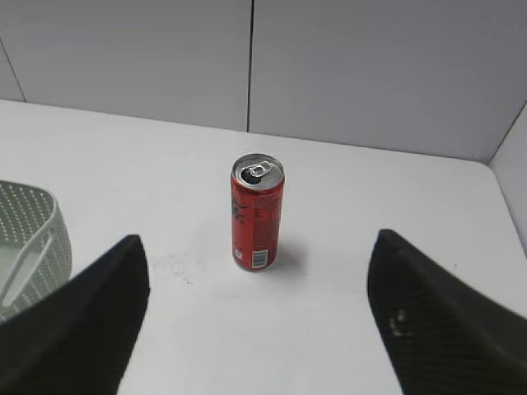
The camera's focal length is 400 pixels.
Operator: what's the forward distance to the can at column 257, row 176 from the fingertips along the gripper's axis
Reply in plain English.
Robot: That'd be 26.4cm.
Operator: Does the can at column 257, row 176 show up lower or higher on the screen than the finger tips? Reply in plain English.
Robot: The can at column 257, row 176 is higher in the image.
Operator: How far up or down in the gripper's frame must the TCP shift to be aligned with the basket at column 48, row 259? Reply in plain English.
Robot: You'd move 11.9cm down.
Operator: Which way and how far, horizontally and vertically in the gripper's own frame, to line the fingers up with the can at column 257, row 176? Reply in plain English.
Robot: Go 0.1cm right and 8.5cm down.
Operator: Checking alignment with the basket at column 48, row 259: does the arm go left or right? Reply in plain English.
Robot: My answer: left.
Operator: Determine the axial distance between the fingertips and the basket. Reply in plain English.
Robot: 17.8cm from the fingertips.
